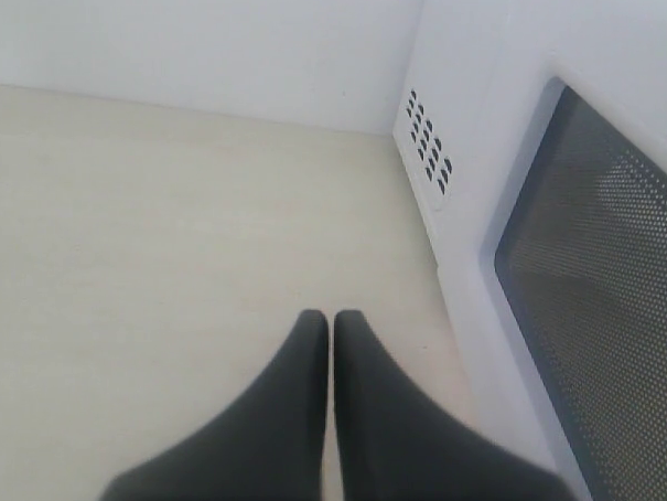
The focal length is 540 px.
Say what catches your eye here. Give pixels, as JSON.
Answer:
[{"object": "door", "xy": [602, 274]}]

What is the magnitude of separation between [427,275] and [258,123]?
316 mm

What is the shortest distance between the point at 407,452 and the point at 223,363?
303 millimetres

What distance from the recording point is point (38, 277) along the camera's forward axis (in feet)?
1.272

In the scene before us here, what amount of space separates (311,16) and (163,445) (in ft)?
1.534

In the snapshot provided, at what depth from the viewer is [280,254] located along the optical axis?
45.3cm

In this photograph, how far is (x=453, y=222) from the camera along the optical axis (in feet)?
1.418

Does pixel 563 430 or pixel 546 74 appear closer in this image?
pixel 563 430

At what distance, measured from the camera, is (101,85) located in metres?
0.629

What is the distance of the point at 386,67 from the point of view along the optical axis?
2.062 ft

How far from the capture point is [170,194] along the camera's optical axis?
1.639 feet

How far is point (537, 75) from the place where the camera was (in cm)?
32.4

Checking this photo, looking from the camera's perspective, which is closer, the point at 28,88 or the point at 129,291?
the point at 129,291

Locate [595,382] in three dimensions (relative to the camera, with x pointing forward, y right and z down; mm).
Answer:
(247, 117, 59)

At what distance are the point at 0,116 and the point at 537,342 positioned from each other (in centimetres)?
56.8

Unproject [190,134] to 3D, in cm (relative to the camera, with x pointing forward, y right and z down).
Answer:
(60.6, -16.1, -13.1)

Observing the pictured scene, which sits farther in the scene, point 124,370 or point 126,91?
point 126,91

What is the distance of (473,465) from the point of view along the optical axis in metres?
0.058
